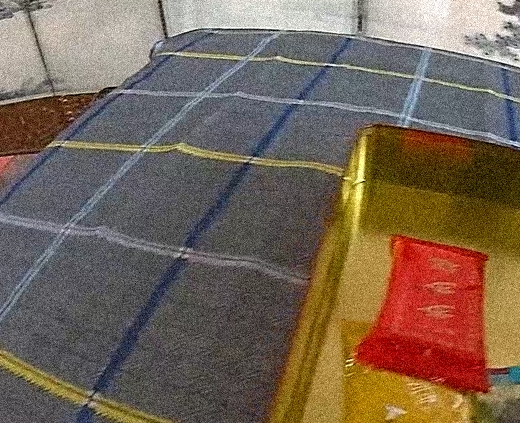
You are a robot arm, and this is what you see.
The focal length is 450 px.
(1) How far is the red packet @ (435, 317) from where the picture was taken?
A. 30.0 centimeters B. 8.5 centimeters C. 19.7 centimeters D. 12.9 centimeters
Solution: C.
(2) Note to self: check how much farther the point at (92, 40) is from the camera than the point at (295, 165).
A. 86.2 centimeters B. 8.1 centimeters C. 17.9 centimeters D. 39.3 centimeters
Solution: A.
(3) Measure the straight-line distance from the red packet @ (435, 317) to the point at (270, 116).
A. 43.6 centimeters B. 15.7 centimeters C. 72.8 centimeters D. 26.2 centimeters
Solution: D.
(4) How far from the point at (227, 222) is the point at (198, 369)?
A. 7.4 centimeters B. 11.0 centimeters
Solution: B.
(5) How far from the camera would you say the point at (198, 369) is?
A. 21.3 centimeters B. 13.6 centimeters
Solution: A.
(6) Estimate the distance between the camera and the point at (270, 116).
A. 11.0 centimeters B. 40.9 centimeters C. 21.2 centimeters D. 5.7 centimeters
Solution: B.
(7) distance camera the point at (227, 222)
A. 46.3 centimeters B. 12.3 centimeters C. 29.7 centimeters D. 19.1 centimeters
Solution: C.
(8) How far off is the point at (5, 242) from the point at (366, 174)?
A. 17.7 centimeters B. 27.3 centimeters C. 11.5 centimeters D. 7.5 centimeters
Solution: B.
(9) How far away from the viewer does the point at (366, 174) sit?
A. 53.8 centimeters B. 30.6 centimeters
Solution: B.
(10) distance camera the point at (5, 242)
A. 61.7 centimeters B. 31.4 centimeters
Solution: B.
